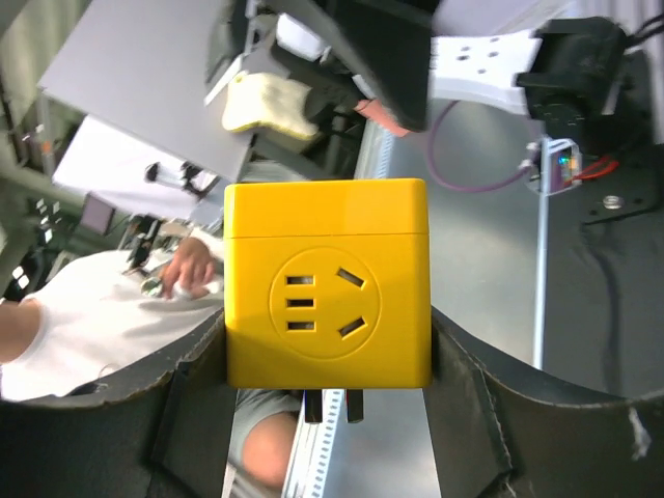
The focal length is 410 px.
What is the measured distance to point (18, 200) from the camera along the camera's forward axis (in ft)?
15.068

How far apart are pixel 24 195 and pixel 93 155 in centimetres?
265.5

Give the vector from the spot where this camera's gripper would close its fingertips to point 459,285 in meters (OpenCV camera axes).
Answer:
(0.166, 0.024, 0.393)

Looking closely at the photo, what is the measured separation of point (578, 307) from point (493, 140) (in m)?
0.293

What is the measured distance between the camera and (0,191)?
178.31 inches

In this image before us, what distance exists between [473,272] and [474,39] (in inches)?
10.77

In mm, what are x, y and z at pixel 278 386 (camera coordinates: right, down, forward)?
(-16, 36, 111)

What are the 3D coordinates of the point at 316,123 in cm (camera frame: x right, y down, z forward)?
(-10.1, -68.3, 214.1)

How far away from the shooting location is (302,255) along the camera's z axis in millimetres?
111

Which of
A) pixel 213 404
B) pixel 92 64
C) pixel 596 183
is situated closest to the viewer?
pixel 213 404

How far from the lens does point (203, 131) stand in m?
2.006

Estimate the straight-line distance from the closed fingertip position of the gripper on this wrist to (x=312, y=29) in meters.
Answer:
0.146

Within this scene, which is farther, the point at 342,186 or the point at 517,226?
the point at 517,226

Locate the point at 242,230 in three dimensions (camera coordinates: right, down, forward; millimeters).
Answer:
(-26, -6, 113)

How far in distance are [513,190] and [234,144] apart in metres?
1.821

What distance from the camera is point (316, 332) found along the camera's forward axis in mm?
111

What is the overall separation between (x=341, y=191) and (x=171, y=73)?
84.00 inches

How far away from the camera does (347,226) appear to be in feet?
0.365

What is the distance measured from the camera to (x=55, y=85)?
5.603ft

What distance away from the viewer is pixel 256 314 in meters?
0.111

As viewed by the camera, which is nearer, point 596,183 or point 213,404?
point 213,404

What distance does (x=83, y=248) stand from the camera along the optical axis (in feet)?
15.068

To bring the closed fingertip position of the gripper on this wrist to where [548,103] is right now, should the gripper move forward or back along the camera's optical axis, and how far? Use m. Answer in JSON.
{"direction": "forward", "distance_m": 0.211}

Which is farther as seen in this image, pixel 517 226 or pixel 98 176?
pixel 98 176

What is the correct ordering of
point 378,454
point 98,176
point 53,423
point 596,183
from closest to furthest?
point 53,423 < point 596,183 < point 378,454 < point 98,176

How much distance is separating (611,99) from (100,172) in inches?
121.95

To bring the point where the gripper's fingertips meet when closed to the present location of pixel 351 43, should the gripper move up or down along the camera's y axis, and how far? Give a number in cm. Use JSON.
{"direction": "up", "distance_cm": 11.8}
